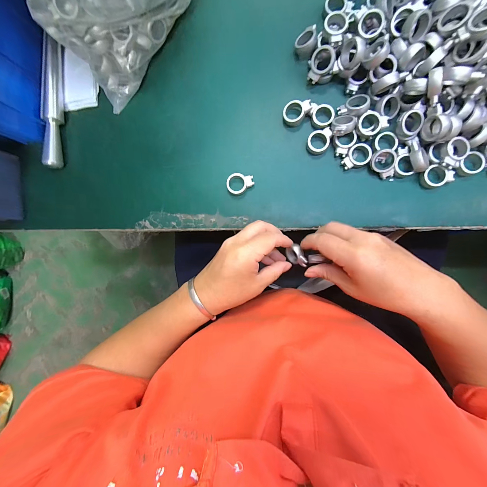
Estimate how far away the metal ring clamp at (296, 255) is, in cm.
28.6
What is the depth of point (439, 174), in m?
0.250
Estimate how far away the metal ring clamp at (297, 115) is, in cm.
26.8
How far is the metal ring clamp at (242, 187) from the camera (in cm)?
27.7
